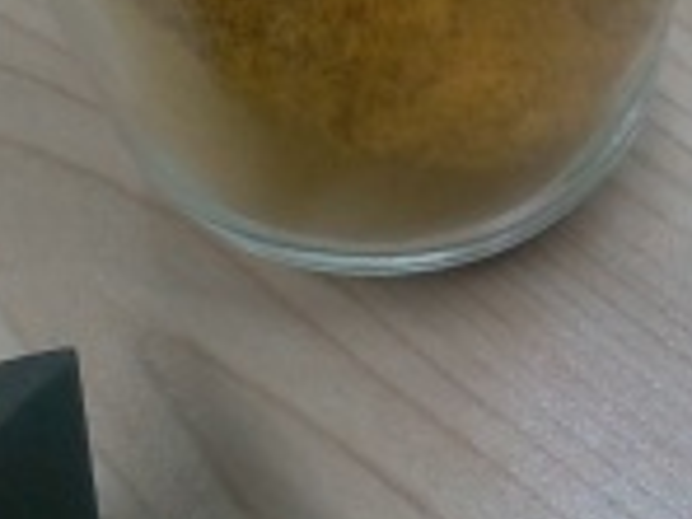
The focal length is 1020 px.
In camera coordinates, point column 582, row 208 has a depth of 11.1 cm.
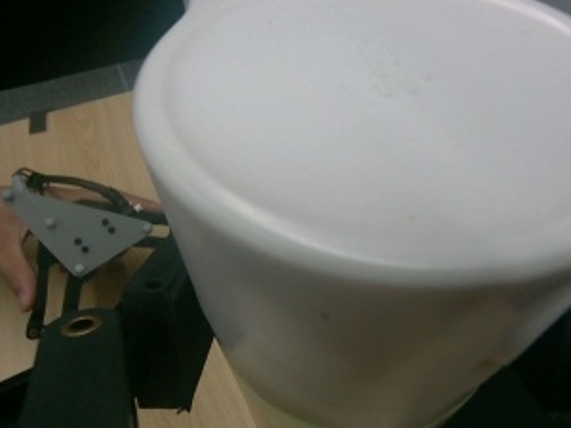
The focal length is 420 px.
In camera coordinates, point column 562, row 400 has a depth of 7.2 cm.
